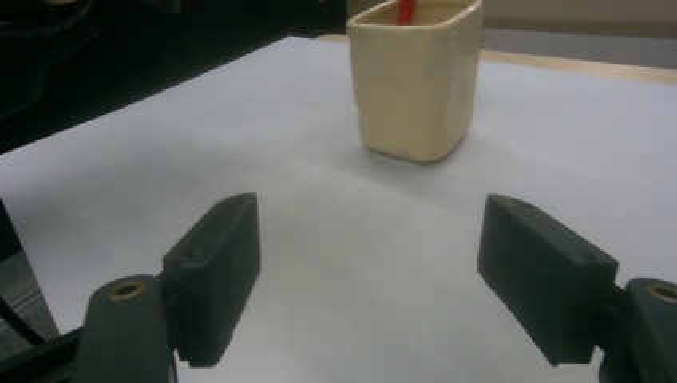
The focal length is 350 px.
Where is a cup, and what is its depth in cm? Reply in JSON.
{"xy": [414, 59], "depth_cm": 23.4}
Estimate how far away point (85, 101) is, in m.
0.677
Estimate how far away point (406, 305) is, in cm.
19.5
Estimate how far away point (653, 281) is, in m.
0.065
